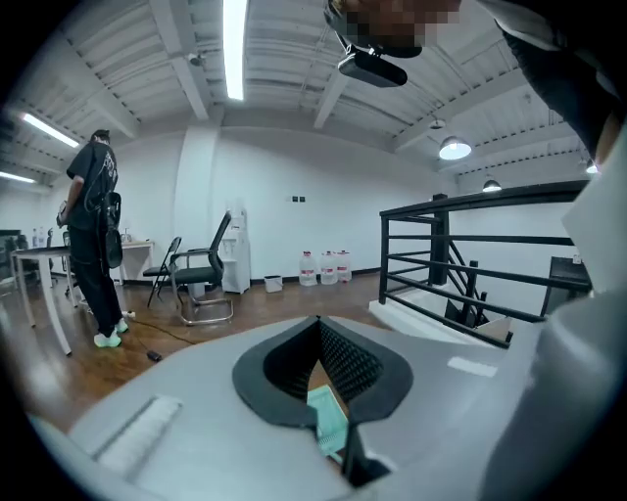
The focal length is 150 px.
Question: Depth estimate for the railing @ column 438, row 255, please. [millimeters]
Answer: 1166 millimeters

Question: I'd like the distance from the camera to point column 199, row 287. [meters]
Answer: 1.323 meters

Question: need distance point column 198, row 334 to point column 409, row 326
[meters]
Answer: 1.356 meters

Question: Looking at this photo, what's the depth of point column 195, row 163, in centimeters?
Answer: 135.6 centimeters

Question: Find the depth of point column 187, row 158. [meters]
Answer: 1.312 meters

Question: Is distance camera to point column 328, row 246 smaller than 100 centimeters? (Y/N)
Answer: N

